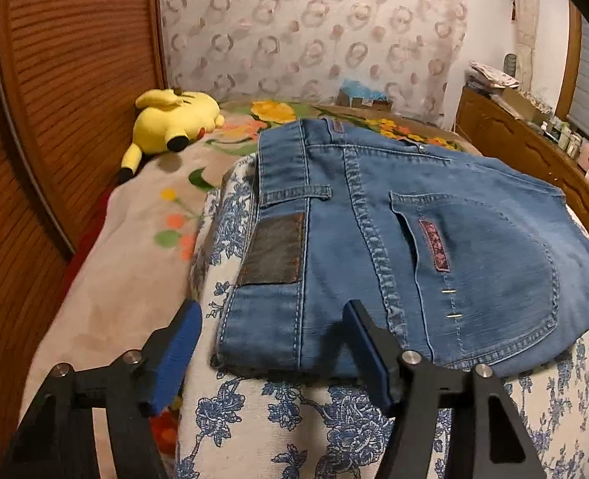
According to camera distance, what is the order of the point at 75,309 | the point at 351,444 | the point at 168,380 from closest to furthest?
the point at 168,380, the point at 351,444, the point at 75,309

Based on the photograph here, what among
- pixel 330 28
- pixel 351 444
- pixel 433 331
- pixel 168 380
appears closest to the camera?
pixel 168 380

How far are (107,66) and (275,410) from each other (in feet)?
2.652

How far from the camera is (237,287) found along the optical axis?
152 mm

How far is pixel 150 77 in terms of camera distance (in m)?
0.705

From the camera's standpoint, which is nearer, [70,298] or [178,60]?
[70,298]

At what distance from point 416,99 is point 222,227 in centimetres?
205.4

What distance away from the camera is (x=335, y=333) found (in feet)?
0.405

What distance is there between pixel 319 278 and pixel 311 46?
1.850 metres

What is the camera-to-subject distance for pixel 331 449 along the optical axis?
9.8cm

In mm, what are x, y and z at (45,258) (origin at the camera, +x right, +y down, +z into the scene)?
(-513, 41, 371)

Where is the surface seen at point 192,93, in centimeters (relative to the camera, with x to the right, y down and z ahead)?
(-36.9, -54.7, 83.1)

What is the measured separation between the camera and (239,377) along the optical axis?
123mm

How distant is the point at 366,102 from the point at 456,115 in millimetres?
919

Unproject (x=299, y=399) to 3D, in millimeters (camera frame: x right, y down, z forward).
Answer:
(4, 81, 117)

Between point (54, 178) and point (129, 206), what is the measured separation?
0.648 feet

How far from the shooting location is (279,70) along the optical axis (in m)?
1.567

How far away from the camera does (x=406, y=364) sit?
0.070 metres

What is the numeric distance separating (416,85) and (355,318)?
6.843 feet

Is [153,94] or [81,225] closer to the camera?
[81,225]

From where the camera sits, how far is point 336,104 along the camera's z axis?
5.739ft

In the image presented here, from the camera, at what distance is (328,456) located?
0.312ft
